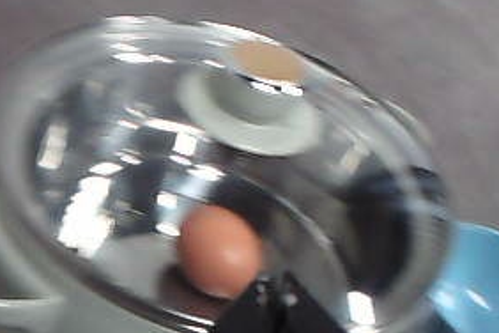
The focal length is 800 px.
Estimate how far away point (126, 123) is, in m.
0.46
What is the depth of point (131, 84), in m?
0.46
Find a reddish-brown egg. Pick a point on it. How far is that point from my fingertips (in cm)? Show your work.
Where the fingertips would meet: at (274, 300), depth ≈ 13.3 cm
Reddish-brown egg: at (222, 248), depth ≈ 44.3 cm
Forward = object depth − fingertip depth = 44.3 − 13.3 = 31.0 cm
Right of the fingertips ≈ -2.9 cm
Down from the fingertips ≈ 3.4 cm
Total distance = √(forward² + right² + down²) = √(31.0² + (-2.9)² + 3.4²) = 31.3 cm
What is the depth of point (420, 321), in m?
0.37
